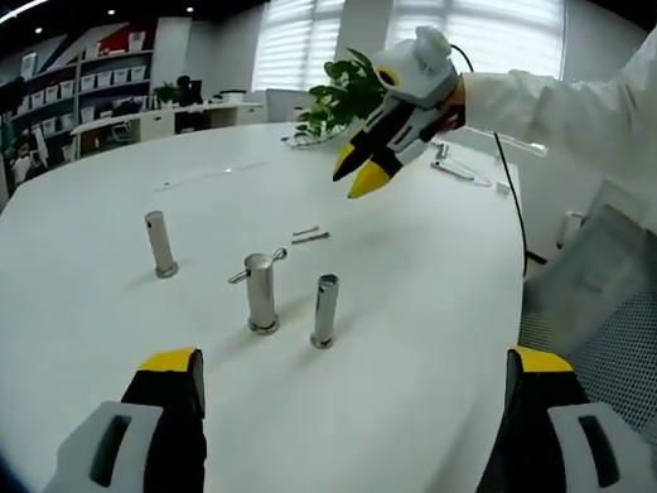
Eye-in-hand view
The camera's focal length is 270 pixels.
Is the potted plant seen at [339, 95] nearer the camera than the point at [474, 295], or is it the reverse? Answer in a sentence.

In this photo, of the potted plant seen at [339, 95] and the point at [474, 295], the one closer to the camera is the point at [474, 295].

